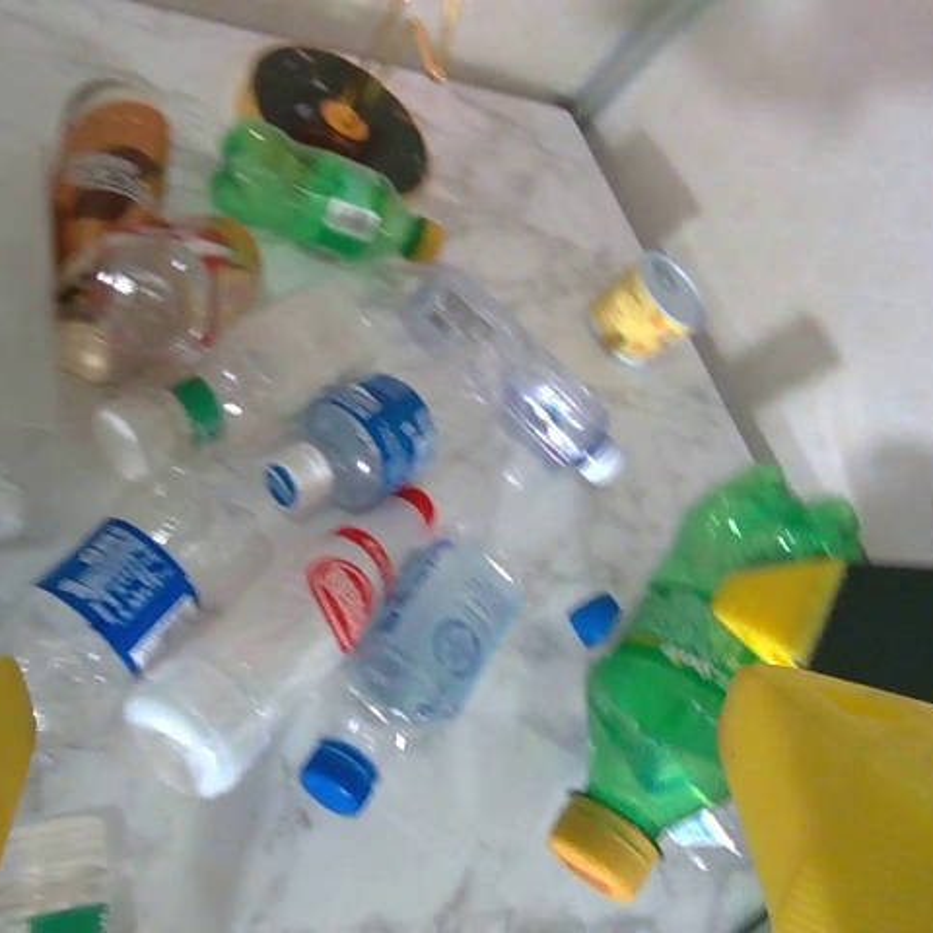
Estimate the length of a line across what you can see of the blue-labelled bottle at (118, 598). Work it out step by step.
Real span: about 5.5 cm
Opposite edges: (70, 553), (169, 645)
Span in pixels = sqrt((169 - 70)^2 + (645 - 553)^2) = 135 px
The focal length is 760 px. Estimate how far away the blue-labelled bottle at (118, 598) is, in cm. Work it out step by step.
Distance = focal length * real span / span in pixels = 760 * 5.5 / 135 = 31.0 cm
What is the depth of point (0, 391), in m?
0.318
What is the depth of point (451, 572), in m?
0.386
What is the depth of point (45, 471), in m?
0.346
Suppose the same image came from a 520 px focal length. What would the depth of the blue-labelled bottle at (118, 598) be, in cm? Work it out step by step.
Distance = focal length * real span / span in pixels = 520 * 5.5 / 135 = 21.2 cm
